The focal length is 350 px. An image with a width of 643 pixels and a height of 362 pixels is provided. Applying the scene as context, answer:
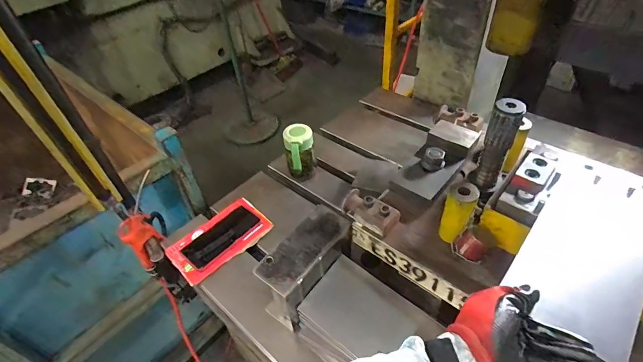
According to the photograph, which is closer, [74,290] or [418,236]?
[418,236]

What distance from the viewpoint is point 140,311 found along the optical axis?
1.139 meters

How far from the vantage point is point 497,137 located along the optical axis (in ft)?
1.630

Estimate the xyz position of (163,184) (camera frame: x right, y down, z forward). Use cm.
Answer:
(-46.2, 1.0, 102.6)

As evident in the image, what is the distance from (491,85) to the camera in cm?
110.6

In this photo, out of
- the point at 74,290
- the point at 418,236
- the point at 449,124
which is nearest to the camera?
the point at 418,236

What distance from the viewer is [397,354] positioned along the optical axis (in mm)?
323

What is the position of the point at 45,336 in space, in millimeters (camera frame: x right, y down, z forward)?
(-763, 430, 971)

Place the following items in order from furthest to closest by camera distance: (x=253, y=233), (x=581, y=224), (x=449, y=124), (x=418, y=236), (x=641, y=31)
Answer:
(x=253, y=233)
(x=449, y=124)
(x=418, y=236)
(x=581, y=224)
(x=641, y=31)

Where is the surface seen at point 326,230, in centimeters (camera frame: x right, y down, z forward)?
(0.8, 8.2, 58.2)

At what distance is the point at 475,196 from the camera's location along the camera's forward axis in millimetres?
479

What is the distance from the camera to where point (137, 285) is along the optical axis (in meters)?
1.141

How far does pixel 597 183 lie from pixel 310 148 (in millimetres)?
529

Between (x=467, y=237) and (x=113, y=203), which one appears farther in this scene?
(x=113, y=203)

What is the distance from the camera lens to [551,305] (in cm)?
37.4

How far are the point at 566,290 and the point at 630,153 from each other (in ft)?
3.599

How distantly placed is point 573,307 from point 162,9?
2874 mm

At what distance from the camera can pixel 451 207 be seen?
1.647 ft

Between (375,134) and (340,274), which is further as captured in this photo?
(375,134)

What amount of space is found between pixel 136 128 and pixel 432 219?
0.902m

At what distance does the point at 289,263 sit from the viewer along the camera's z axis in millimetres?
542

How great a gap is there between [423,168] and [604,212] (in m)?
0.265

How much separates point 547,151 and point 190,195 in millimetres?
976
